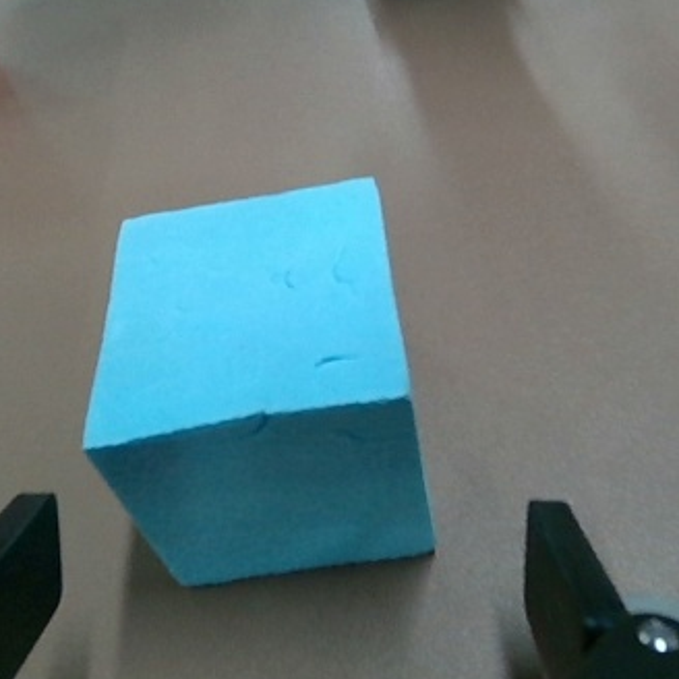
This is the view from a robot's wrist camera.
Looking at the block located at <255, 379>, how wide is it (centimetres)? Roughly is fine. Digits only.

6

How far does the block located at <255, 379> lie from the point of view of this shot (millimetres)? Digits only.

147

